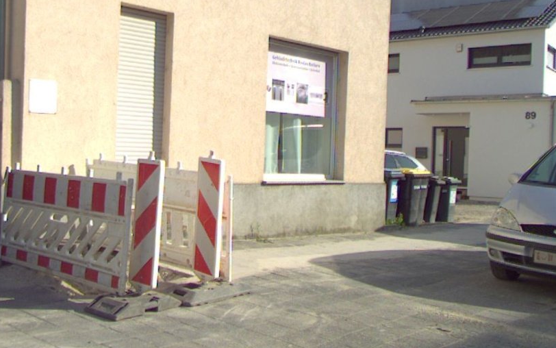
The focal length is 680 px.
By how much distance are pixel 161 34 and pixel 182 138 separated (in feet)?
4.39

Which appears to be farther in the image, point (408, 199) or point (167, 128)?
point (408, 199)

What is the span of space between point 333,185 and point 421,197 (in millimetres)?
3080

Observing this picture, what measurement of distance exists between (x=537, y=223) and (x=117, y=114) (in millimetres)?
4948

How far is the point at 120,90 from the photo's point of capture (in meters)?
8.21

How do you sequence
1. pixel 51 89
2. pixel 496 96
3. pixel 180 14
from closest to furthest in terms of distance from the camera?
pixel 51 89 → pixel 180 14 → pixel 496 96

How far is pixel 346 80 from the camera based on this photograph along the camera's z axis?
38.7 ft

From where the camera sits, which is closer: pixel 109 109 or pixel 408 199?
pixel 109 109

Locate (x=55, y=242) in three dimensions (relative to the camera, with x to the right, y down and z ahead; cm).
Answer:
(-233, 70, 688)

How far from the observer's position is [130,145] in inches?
330

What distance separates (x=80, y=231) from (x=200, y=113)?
7.99 ft

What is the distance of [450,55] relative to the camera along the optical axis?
80.6ft

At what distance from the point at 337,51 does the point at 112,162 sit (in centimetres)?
556

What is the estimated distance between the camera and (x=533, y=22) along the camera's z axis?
23.0 metres

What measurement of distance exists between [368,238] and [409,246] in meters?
0.69

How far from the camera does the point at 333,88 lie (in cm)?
1181

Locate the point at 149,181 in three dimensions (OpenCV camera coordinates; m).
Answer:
(-1.12, 0.07, 5.89)

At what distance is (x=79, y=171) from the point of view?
25.1 feet

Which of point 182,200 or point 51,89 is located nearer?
point 182,200

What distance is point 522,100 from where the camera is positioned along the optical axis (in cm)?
2235

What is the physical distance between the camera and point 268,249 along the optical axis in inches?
357

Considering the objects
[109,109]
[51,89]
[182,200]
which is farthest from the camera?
[109,109]

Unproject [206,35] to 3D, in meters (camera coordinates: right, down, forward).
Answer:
(-0.97, -1.78, 9.09)
